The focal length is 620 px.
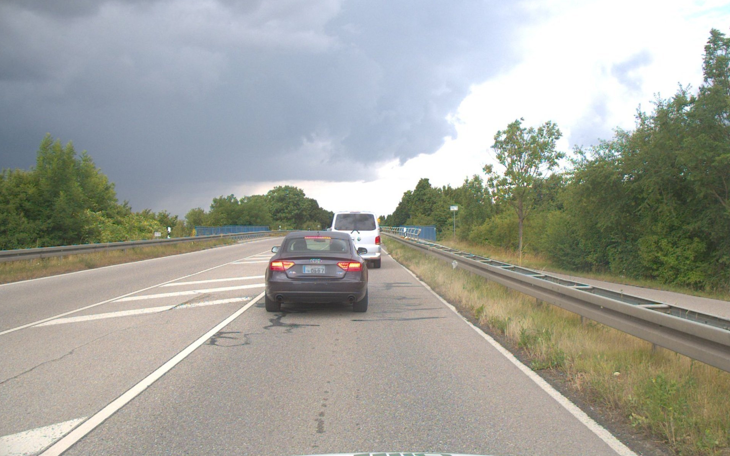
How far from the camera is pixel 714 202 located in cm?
1586

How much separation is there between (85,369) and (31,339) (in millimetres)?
2366

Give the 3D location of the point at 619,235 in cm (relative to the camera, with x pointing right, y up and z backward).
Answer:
(762, -21, -1848)

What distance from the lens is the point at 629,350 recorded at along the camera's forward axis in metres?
6.34

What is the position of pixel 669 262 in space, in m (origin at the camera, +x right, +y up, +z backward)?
(8.20, -0.89, -16.59)

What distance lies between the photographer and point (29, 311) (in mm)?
10992

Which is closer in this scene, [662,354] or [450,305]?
[662,354]

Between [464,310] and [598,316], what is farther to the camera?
[464,310]

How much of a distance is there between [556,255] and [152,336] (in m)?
16.8

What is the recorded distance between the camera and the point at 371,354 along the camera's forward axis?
24.7 feet

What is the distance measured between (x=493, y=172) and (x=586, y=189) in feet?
40.4

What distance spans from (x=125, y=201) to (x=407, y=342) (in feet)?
115

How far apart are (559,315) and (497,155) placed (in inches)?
803

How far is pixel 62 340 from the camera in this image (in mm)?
8211

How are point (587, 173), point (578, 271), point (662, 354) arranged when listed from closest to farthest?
point (662, 354), point (587, 173), point (578, 271)

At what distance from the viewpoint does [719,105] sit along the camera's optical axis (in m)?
13.0

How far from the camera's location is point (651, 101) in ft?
52.7

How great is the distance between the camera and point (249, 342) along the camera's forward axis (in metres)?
8.06

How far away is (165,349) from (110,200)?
32.1m

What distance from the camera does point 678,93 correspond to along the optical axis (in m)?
14.8

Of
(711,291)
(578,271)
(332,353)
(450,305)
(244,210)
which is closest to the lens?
(332,353)

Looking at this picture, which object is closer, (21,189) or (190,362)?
(190,362)

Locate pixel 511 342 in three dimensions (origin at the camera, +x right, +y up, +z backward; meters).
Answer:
(1.92, -1.43, -8.09)
